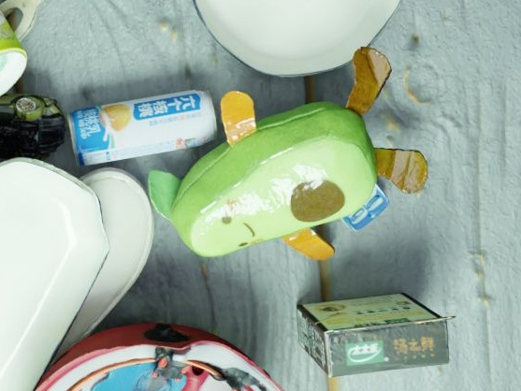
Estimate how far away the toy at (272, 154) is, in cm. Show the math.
Opposite edges: (184, 242), (421, 152)
Actual size ≈ 22.9 cm
Size in pixels = √((421 − 184)² + (242 − 152)²) = 254 px
Focal length ≈ 860 px
Distance from the camera = focal length × actual size / size in pixels = 860 × 22.9 / 254 = 77.5 cm
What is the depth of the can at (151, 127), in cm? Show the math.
Opposite edges: (71, 140), (215, 114)
Actual size ≈ 13.7 cm
Size in pixels = √((215 − 71)² + (140 − 114)²) = 146 px
Distance from the camera = focal length × actual size / size in pixels = 860 × 13.7 / 146 = 80.7 cm
